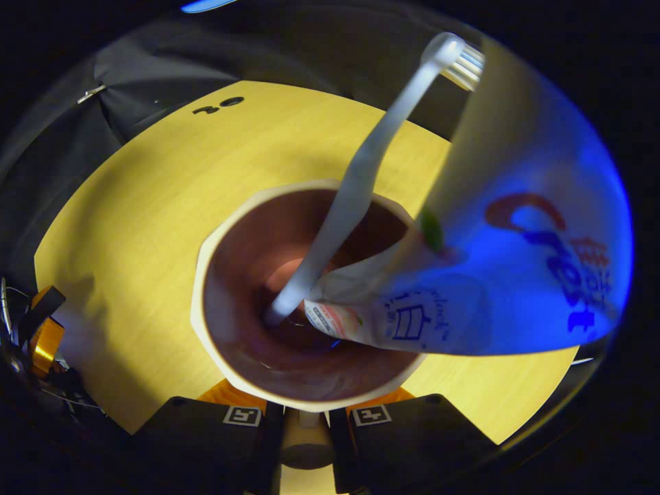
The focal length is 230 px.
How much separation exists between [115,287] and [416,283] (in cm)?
31.0

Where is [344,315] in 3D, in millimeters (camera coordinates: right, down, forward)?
(6, 29, 82)

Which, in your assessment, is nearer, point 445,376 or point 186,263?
point 445,376

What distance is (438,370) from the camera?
0.525ft

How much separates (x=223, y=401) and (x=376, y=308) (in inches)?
2.99

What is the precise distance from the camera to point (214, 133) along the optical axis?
27.9cm

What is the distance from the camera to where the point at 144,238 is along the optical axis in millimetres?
199

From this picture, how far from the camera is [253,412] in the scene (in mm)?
55

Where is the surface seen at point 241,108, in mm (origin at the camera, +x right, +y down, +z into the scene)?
(-155, -301, 314)

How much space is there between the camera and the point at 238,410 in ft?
0.179

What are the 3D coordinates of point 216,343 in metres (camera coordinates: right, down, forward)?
(-0.035, 0.035, 0.057)

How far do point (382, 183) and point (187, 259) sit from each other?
0.235 metres

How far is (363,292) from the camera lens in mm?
72

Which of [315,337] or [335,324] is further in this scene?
[315,337]

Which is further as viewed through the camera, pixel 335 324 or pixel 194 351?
pixel 194 351

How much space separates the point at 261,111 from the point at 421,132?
276 millimetres

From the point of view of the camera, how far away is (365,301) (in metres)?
0.070

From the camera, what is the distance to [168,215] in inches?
8.39

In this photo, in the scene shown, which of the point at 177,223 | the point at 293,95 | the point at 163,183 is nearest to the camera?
the point at 177,223

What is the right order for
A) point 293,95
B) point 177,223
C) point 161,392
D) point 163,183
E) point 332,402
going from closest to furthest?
point 332,402
point 161,392
point 177,223
point 163,183
point 293,95

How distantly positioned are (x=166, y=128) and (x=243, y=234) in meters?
0.470

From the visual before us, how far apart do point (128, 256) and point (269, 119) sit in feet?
1.032

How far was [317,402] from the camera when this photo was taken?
2.16 inches
